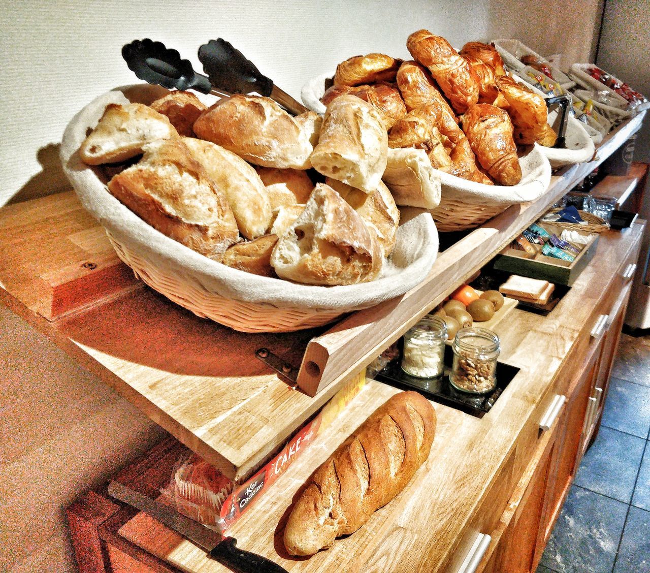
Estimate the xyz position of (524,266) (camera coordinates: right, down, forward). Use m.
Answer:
(0.62, -0.06, 1.57)

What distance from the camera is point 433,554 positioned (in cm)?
78

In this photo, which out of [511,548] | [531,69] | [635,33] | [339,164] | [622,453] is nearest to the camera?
[339,164]

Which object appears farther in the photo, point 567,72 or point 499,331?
point 567,72

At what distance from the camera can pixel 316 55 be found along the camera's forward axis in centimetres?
129

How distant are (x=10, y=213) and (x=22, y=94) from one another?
0.59ft

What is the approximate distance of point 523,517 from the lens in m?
1.40

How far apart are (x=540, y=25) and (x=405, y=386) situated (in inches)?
95.2

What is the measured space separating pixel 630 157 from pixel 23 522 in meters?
3.15

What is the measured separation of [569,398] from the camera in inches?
61.1

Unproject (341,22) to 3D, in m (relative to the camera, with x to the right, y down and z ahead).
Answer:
(0.04, -0.69, 1.33)

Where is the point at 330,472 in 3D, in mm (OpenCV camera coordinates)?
(9, 305, 831)

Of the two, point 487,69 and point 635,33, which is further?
point 635,33

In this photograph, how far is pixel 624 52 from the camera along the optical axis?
12.0 ft

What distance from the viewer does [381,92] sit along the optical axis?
982 millimetres

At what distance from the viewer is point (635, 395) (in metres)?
3.01

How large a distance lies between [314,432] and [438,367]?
1.26 ft

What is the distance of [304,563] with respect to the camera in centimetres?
76

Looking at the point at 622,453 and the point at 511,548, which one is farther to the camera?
the point at 622,453

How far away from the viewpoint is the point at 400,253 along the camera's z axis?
27.1 inches

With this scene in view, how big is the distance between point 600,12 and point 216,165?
4055mm

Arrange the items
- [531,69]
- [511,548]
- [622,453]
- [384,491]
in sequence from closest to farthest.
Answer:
[384,491] < [511,548] < [531,69] < [622,453]

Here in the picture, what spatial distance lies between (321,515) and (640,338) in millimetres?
3639
